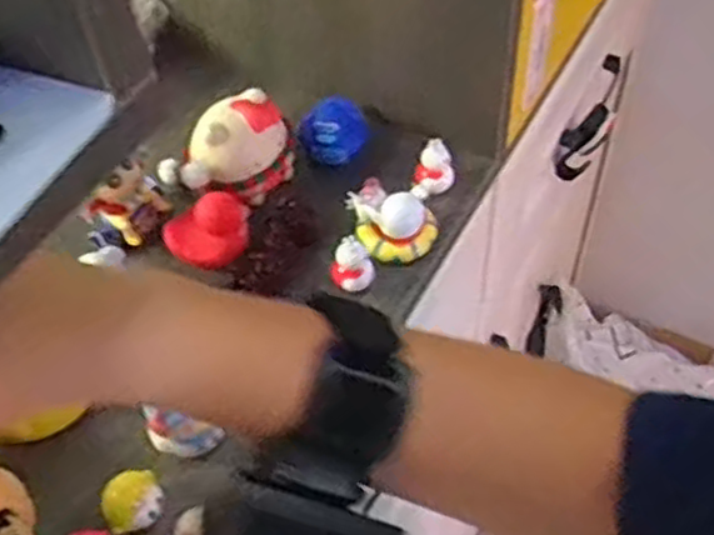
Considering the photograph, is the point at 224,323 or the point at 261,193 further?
the point at 261,193

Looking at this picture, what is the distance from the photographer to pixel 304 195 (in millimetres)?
599

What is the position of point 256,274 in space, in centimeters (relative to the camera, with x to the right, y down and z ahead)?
(-5.9, 0.4, 51.6)

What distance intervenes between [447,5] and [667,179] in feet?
2.154

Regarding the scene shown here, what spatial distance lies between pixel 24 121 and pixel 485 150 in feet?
1.373

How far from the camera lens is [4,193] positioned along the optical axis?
196 millimetres

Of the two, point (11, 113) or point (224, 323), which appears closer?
point (11, 113)

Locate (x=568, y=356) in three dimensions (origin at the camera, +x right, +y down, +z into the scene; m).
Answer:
(0.248, 0.105, 1.015)

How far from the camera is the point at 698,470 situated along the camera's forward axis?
310 mm

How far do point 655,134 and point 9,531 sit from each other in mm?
898

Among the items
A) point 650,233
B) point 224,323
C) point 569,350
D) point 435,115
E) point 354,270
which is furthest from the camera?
point 650,233

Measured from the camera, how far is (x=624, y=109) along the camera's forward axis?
1.076 m

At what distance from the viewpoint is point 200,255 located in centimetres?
53.2

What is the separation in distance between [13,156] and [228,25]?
0.439m

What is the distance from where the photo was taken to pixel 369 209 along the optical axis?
1.734 feet

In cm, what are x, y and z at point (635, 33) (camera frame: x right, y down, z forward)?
(31.9, -26.9, 98.9)

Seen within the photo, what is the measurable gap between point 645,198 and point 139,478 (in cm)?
89.9

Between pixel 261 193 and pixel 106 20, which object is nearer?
pixel 106 20

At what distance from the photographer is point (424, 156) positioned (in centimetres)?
55.4

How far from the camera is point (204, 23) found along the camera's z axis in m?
0.629

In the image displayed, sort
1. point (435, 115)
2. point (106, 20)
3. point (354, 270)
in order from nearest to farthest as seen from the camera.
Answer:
point (106, 20), point (354, 270), point (435, 115)

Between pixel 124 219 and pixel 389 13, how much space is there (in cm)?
20.9

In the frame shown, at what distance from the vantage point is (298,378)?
28.1 cm
